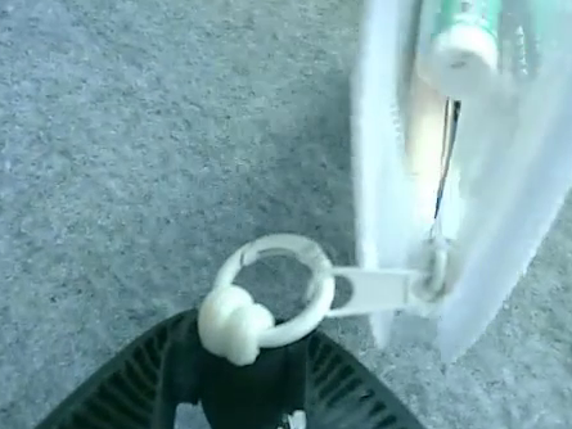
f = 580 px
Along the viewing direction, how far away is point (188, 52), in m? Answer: Approx. 0.324 m.
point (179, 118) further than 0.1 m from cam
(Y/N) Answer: Y.
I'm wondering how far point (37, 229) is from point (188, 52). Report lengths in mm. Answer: Approx. 139 mm.
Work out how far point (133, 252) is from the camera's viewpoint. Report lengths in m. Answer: Approx. 0.240 m.
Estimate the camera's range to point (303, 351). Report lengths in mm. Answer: Approx. 114 mm.
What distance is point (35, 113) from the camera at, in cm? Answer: Approx. 27.6 cm.
